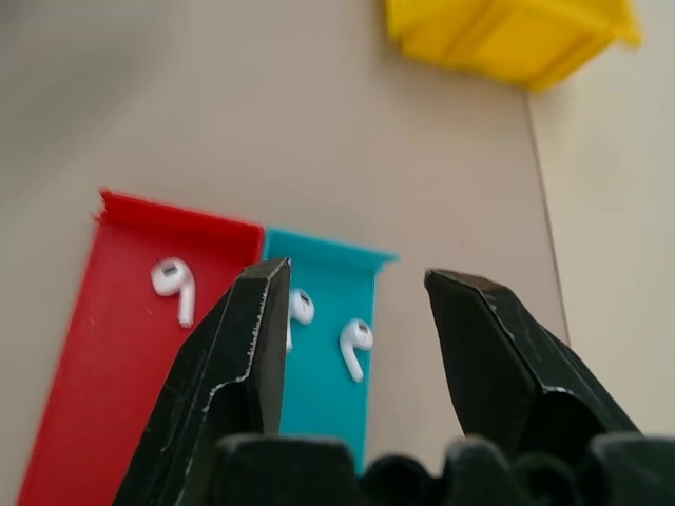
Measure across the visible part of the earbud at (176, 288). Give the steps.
True size ≈ 3.1 cm
Edge pixels: (162, 260), (192, 320)
Apparent size = √((192 − 162)² + (320 − 260)²) = 67 px
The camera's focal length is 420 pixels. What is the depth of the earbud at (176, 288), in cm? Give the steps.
Distance from the camera = focal length × true size ÷ apparent size = 420 × 3.1 ÷ 67 = 19.4 cm
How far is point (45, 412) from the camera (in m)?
0.168
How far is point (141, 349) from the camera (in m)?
0.187
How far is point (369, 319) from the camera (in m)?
0.230
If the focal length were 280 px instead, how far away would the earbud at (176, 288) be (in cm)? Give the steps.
Distance from the camera = focal length × true size ÷ apparent size = 280 × 3.1 ÷ 67 = 13.0 cm
